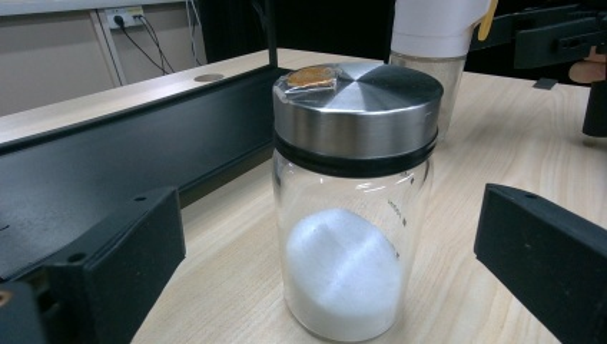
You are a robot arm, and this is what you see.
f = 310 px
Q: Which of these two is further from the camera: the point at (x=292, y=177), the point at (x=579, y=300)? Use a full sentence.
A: Comparing the point at (x=292, y=177) with the point at (x=579, y=300), the object at greater depth is the point at (x=292, y=177).
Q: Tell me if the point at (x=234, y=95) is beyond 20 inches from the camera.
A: no
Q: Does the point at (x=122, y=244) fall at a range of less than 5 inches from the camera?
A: yes
